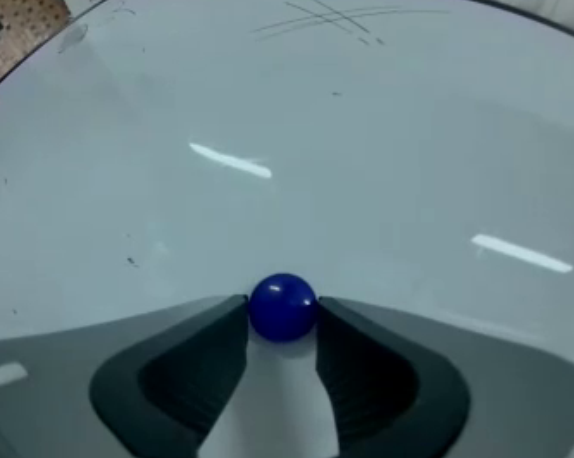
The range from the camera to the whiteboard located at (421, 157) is 14.3 cm.
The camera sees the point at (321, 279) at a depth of 12.6 cm.
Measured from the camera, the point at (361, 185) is 14.2 cm away.
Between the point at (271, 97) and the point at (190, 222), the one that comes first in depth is the point at (190, 222).
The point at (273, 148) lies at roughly 15.8 cm from the camera.
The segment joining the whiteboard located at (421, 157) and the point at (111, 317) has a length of 19.9 cm.
